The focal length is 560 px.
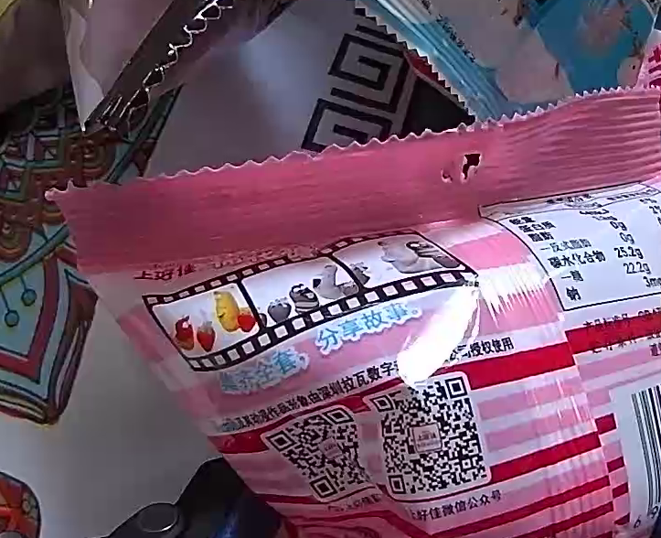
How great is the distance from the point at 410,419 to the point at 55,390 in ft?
0.329

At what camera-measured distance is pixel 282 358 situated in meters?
0.070

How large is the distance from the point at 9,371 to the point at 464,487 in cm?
11.6

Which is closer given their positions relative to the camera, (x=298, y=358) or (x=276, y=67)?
(x=298, y=358)

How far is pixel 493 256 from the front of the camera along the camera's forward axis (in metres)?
0.075

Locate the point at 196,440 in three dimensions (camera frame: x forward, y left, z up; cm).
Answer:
(13.1, 3.4, -4.1)

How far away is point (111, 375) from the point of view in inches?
5.17

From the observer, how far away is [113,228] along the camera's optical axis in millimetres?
75

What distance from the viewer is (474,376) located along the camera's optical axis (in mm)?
69

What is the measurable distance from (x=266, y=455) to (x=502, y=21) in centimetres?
9.2

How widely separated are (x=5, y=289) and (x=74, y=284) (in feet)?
0.067

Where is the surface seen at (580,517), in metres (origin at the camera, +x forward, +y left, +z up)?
(0.070, -0.034, -0.036)

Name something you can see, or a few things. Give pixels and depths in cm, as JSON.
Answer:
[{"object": "pink striped snack bag", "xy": [421, 384], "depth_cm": 6.8}]

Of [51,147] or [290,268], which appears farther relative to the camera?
[51,147]

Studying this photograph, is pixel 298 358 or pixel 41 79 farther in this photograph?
pixel 41 79

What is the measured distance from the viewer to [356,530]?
7.5 centimetres

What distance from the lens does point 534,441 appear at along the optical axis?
0.069 metres

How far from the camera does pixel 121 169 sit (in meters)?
0.145
